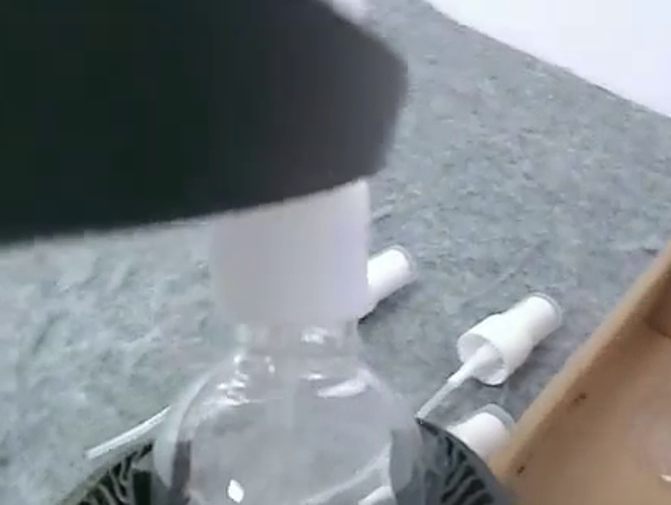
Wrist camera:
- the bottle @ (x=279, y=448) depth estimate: 4 in
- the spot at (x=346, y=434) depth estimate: 4 in
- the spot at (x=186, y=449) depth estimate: 4 in
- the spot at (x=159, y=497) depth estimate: 4 in
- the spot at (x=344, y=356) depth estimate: 4 in
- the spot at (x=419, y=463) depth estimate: 4 in
